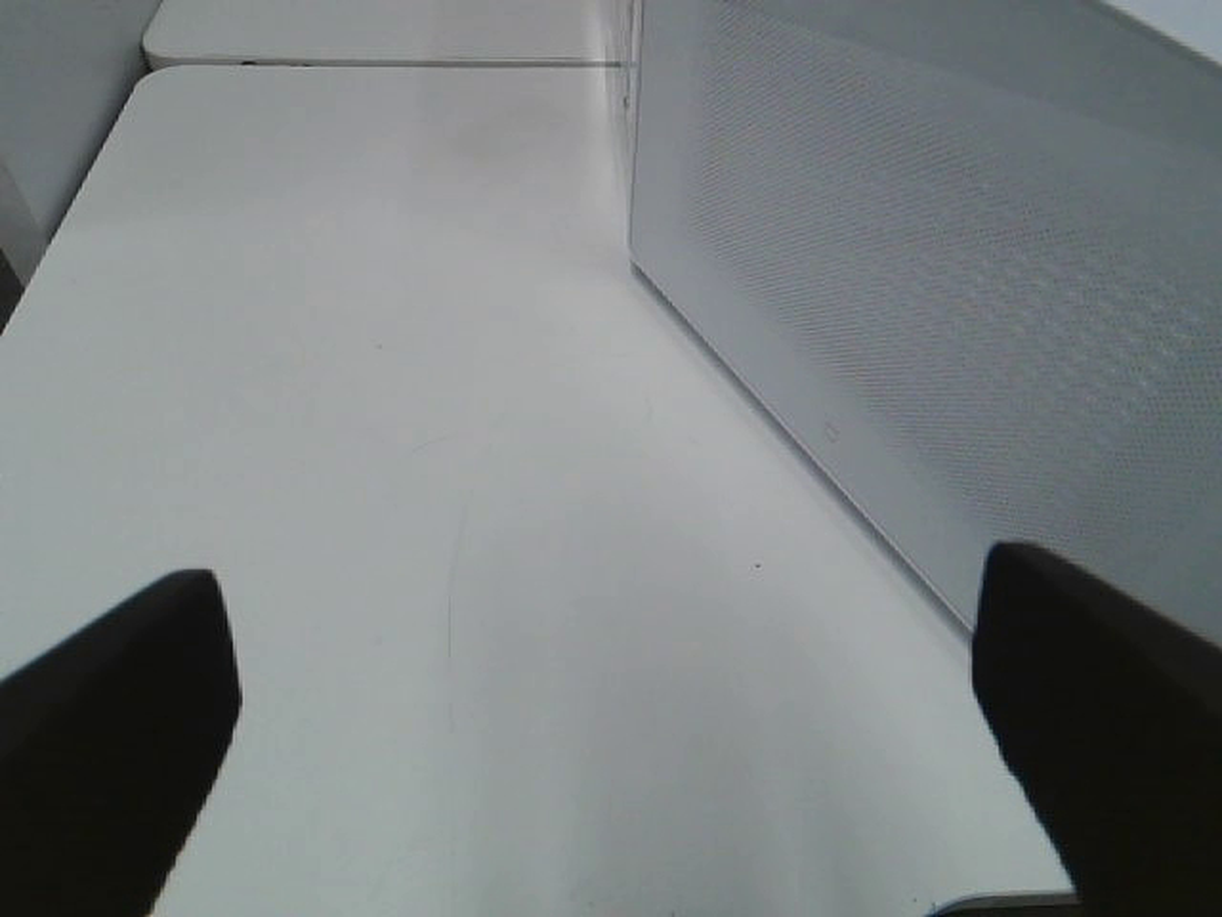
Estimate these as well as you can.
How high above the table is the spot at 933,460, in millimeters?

67mm.

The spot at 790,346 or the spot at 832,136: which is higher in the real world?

The spot at 832,136.

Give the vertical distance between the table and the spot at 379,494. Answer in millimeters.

0mm.

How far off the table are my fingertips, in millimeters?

243mm.

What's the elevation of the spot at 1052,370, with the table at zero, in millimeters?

139mm.

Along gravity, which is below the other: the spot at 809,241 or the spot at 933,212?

The spot at 809,241.

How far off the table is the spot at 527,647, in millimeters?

0mm.

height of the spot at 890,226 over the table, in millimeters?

142mm.

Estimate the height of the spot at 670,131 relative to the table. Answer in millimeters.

104mm.

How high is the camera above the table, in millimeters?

355mm.

